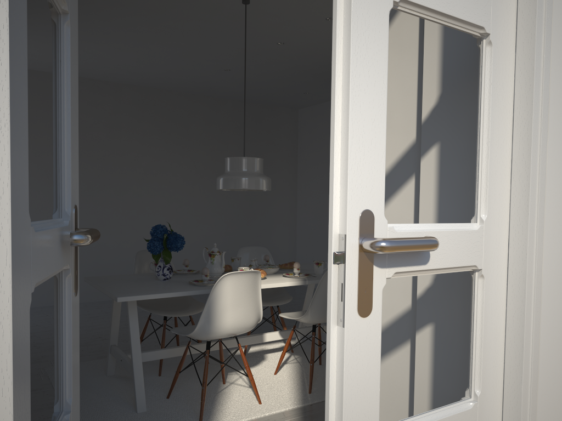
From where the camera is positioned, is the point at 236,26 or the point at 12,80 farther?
the point at 236,26

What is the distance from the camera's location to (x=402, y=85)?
5.53 ft

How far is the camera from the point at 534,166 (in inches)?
47.4

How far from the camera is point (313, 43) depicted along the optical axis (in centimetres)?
424

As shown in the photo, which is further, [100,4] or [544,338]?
[100,4]

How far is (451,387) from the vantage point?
1.48 m

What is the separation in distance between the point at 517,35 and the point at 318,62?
3787mm

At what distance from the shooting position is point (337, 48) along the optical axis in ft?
3.10

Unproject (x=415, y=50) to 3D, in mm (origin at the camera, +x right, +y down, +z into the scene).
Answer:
(453, -603, 1633)

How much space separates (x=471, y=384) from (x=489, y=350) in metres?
0.10

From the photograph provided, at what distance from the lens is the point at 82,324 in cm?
459

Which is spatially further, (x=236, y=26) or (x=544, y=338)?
(x=236, y=26)

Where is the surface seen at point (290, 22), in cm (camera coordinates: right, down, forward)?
(7, -161, 378)

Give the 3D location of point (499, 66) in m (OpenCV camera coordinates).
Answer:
(0.54, -0.40, 1.19)

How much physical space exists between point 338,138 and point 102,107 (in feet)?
17.4

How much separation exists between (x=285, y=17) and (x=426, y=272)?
10.2 ft

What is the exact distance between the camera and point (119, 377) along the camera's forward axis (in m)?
3.18

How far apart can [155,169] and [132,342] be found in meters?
3.63

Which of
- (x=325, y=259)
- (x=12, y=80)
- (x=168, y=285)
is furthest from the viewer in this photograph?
(x=325, y=259)

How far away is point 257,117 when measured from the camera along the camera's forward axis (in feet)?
22.2

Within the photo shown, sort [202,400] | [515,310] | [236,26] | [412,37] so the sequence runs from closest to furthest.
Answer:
[515,310] < [412,37] < [202,400] < [236,26]

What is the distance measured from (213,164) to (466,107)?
5.24 meters

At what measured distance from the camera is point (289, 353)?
377 cm
